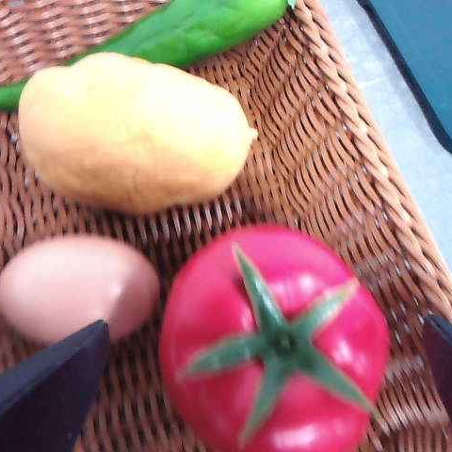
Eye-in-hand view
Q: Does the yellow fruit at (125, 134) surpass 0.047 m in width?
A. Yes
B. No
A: A.
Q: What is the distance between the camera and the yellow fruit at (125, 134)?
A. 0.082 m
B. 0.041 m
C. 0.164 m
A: C.
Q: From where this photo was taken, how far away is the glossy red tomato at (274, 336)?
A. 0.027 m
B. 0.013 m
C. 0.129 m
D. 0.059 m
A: C.
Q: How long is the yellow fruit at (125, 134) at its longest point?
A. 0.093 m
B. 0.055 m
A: A.
